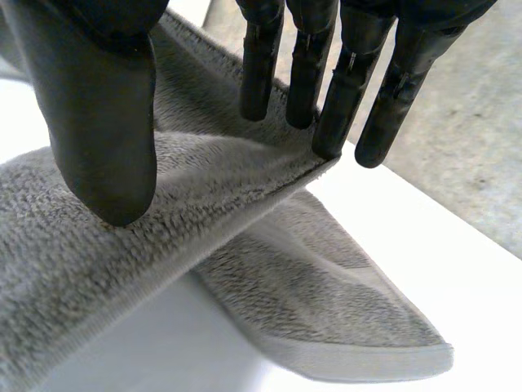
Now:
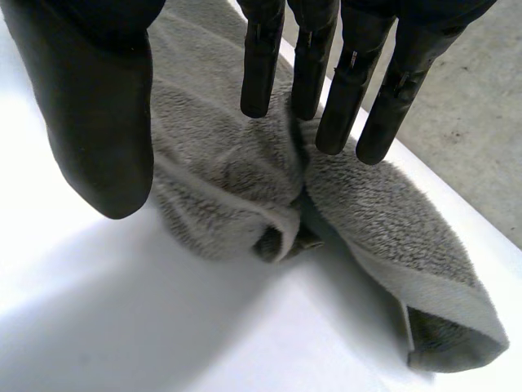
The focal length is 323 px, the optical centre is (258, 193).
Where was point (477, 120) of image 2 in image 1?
[500, 165]
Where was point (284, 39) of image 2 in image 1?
hidden
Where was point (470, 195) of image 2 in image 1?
[507, 242]
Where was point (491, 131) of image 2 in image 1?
[517, 175]
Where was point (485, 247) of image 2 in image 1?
out of view
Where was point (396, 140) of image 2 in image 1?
[417, 190]
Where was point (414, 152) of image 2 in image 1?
[438, 201]
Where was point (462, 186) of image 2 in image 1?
[497, 233]
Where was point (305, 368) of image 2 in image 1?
out of view
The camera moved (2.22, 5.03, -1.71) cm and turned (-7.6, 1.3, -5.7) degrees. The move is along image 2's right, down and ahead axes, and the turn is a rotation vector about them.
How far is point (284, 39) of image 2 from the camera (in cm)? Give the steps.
Match in image 1: hidden, so can't triangulate
Depth by eye ≈ 76.1 cm
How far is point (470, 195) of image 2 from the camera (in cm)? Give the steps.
Match in image 1: (507, 242)
Lens distortion: small
Without the rotation = (507, 242) rotated by (7.6, -1.3, 5.7) degrees = (488, 222)
Shift in y = 222 - 195 = 27 px
Pixels from centre = 222 - 193 = 29 px
Depth = (focal length * move down - pixels from centre * move ahead) / shift = (323 * 5.03 - 29 * (-1.71)) / 27 = (1624.69 - (-49.59)) / 27 = 1674.28 / 27 = 62.0 cm
